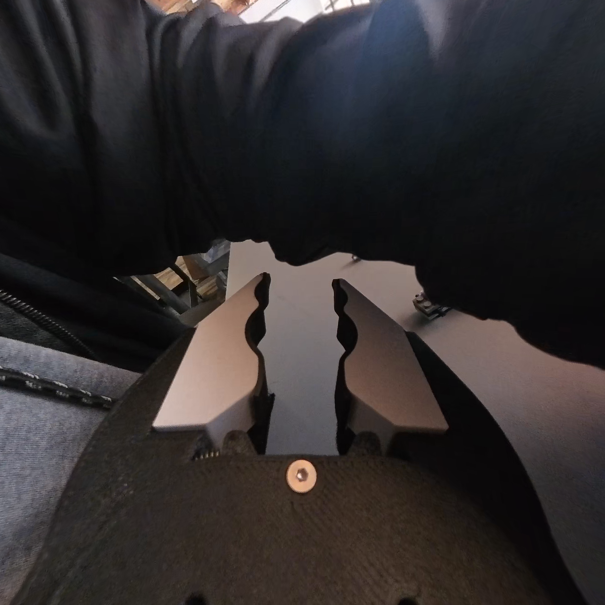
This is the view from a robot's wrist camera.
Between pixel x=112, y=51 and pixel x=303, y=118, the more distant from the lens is pixel x=112, y=51.
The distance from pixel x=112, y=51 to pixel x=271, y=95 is 100 mm.
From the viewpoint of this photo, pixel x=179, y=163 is 156 mm away.
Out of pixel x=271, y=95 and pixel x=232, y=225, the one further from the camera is pixel x=232, y=225.
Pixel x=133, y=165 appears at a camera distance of 152 mm.
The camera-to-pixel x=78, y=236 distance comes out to 175 mm.
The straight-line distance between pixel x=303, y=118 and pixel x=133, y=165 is 113 mm.
